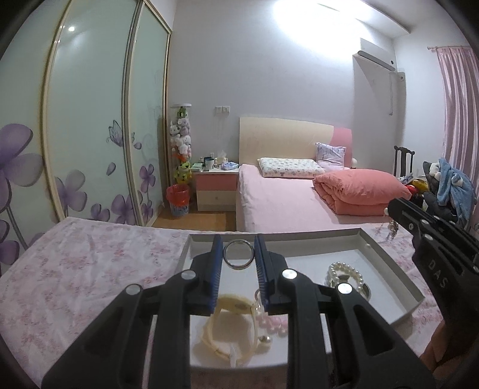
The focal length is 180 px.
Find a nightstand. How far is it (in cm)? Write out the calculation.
Pixel: (217, 185)
Edges: (216, 168), (216, 210)
Apparent span = 210 − 168 = 42 px
Physical span ≈ 46.5 cm
Depth = focal length × physical span ÷ apparent span = 180 × 46.5 ÷ 42 = 199.3 cm
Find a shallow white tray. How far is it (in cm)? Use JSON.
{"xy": [310, 253], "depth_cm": 29.2}
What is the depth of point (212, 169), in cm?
191.2
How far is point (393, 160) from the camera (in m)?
2.173
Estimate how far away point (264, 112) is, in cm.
198.4
